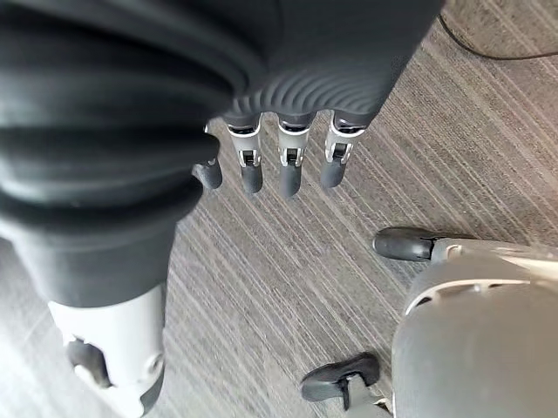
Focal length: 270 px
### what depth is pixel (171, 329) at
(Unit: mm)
Maybe 865 mm.

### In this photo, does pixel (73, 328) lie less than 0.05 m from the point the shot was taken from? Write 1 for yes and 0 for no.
0

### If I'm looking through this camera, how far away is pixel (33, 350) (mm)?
Roughly 1093 mm.

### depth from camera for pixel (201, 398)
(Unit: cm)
It's roughly 87.7 cm from the lens.

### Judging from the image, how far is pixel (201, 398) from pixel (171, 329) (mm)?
Just about 242 mm.

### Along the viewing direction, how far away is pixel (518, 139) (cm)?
Close to 50.5 cm.

